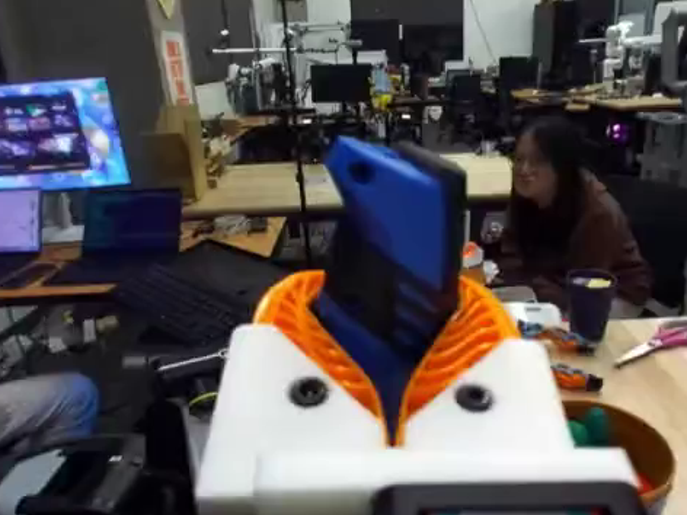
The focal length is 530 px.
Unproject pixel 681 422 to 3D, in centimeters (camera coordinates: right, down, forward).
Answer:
(45.0, 22.0, 68.0)

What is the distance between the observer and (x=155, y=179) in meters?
2.333

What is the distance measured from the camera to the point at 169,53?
100.47 inches

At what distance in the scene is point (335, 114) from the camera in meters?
4.836

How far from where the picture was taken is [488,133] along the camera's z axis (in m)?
5.596

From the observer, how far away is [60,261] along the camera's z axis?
1797mm

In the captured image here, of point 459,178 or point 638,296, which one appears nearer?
point 459,178

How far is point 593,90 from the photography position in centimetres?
510.4

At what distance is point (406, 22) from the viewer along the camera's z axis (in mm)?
5556

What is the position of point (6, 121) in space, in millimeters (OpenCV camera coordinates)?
(-1203, -489, 1992)

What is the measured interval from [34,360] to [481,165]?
215.5cm

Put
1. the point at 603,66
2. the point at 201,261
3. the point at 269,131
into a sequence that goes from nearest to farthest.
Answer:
the point at 201,261 < the point at 269,131 < the point at 603,66

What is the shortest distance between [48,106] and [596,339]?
1962 mm

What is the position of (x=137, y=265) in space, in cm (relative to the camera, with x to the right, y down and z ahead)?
(-63.9, 2.4, 171.3)

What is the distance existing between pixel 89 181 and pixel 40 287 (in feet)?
1.930

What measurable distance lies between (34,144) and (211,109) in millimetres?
2783

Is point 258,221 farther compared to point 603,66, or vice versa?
point 603,66

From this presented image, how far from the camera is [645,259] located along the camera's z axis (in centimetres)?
171.2

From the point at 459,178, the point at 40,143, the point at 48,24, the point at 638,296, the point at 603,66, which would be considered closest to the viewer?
the point at 459,178

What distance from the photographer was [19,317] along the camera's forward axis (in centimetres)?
226.3

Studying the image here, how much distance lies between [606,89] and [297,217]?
4.216 m

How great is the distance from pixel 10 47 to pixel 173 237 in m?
1.247

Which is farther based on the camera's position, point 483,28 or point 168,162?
point 483,28
